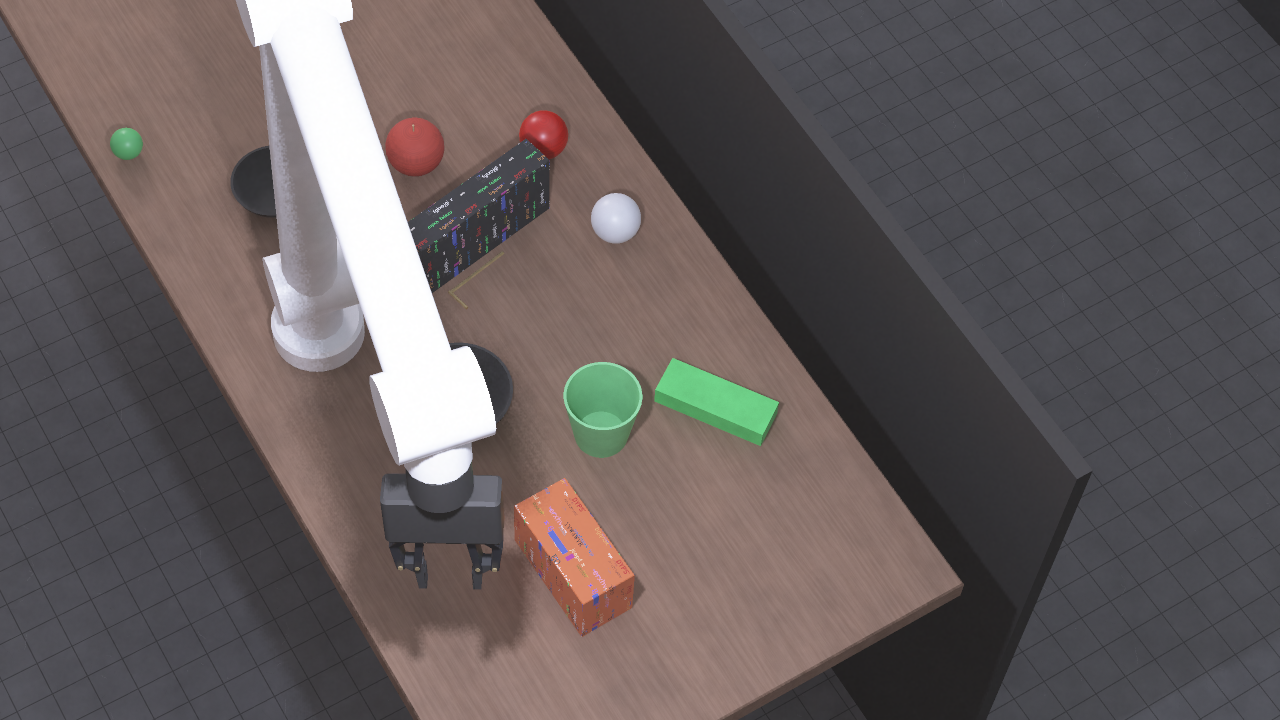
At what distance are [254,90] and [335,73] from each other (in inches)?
34.78

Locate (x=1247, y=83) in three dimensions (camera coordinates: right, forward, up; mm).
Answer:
(1006, 3841, 458)

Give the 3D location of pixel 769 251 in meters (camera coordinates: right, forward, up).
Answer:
(0.155, 2.784, 0.130)

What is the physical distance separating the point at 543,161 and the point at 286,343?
348 mm

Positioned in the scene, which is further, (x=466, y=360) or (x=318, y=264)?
(x=318, y=264)

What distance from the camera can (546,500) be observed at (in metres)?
2.373

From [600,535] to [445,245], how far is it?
0.393m

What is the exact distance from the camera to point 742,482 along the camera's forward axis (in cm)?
248.2

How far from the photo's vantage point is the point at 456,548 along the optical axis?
2429 mm

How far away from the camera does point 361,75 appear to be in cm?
274.5

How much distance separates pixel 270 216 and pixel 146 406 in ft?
3.047

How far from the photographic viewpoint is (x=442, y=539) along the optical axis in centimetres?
201.1

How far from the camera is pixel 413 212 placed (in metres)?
2.647

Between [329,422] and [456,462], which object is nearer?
[456,462]

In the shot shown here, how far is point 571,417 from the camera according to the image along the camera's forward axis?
2425mm

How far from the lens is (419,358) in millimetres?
1861
